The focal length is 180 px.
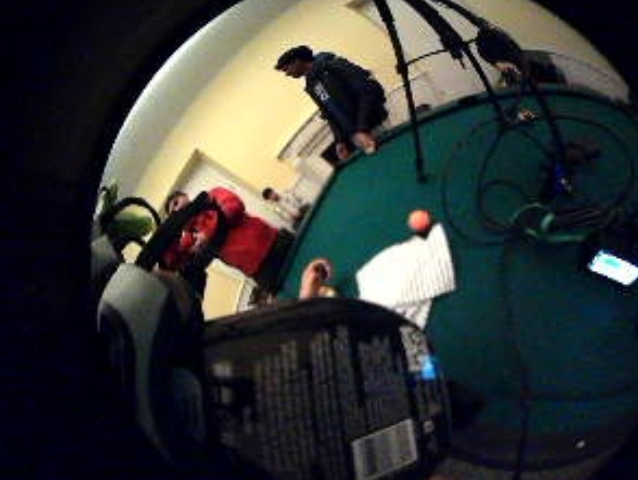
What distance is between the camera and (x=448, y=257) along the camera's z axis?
11.81 inches

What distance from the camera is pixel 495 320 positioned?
171mm

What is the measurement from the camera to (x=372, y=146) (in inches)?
36.46

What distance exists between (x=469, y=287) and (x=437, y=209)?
9.16 inches

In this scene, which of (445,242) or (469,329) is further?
(445,242)

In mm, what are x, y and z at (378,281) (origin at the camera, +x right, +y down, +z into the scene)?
(153, 109, 437)

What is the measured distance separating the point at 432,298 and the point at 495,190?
30.5cm

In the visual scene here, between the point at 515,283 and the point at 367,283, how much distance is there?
36.6 centimetres

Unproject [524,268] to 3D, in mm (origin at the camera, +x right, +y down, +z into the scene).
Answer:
(343, 47, 153)

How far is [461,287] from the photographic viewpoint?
0.859 ft

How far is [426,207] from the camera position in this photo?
1.401 feet

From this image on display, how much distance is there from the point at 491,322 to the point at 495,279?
3.31 inches

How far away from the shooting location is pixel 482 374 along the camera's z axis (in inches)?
5.59

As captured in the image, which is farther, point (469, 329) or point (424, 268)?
point (424, 268)

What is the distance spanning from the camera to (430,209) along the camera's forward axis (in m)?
0.41

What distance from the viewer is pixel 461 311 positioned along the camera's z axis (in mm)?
240

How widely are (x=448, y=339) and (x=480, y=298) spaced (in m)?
0.10

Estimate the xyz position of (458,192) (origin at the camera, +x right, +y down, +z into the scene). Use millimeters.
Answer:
(355, -135, 352)

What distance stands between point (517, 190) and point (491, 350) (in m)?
0.35

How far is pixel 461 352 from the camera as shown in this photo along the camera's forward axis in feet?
0.66
